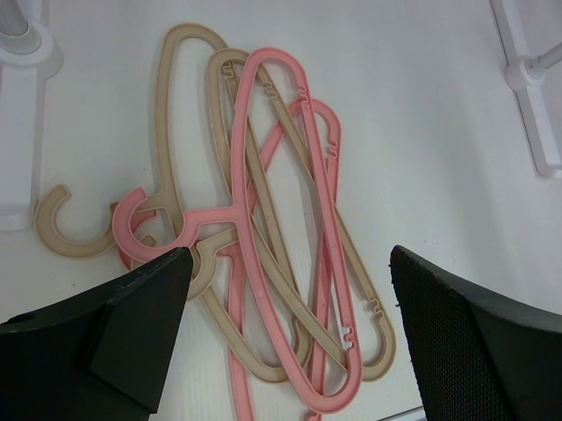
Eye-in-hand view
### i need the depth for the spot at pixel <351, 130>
around 45.6 cm

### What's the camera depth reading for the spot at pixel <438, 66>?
around 53.7 cm

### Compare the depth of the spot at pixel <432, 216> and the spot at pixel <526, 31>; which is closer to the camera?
the spot at pixel <432, 216>

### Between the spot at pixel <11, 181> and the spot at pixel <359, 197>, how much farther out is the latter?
around 12.8 cm

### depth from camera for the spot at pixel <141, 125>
around 37.1 cm

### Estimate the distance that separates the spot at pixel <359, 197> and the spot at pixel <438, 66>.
around 27.8 cm

